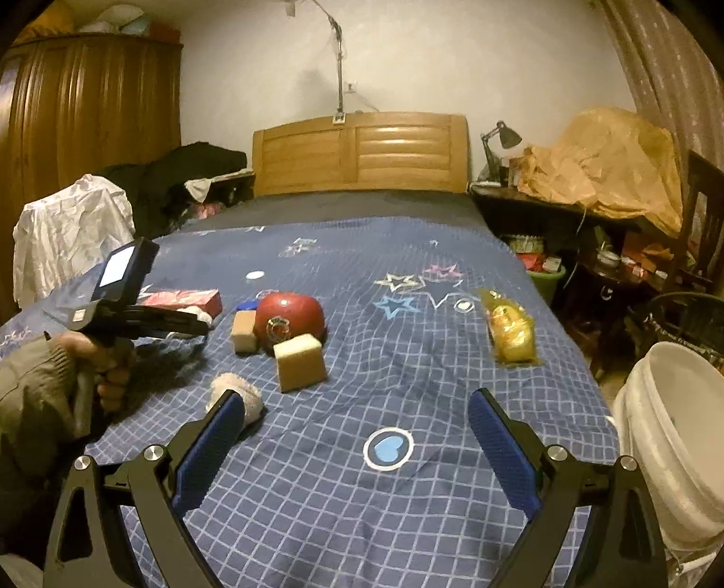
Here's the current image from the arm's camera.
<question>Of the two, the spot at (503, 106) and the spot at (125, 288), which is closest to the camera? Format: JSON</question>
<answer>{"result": "spot at (125, 288)"}</answer>
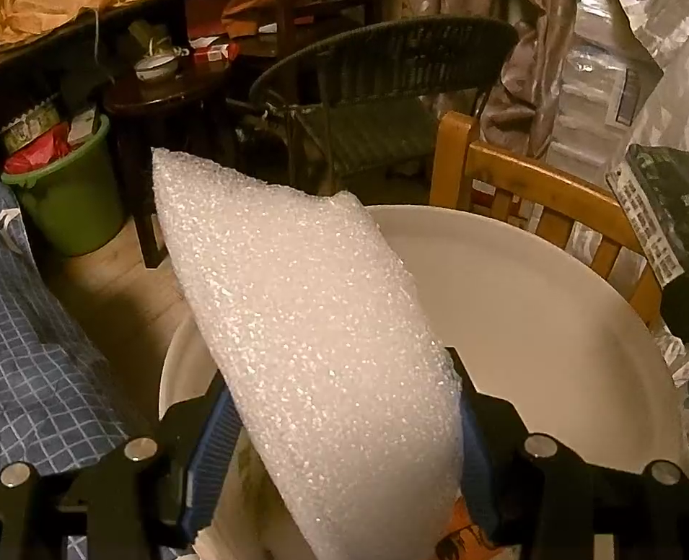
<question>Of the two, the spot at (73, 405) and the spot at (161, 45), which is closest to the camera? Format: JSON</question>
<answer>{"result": "spot at (73, 405)"}</answer>
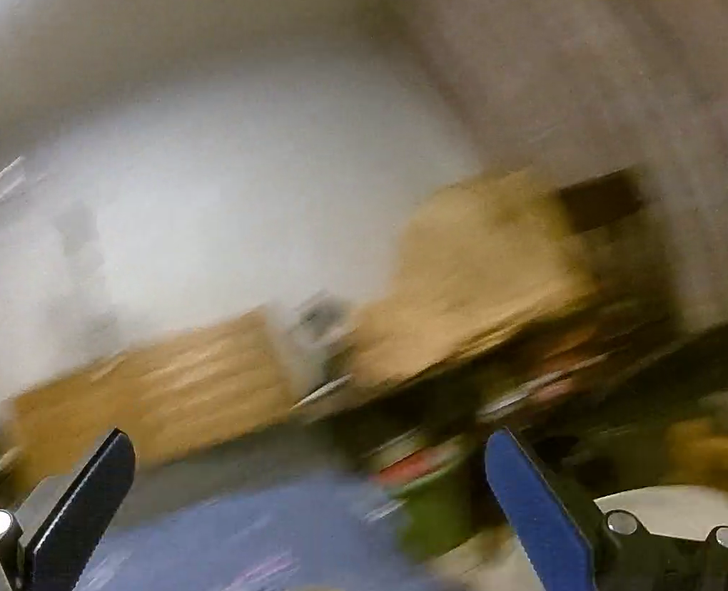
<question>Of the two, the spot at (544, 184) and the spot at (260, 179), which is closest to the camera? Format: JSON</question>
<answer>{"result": "spot at (544, 184)"}</answer>
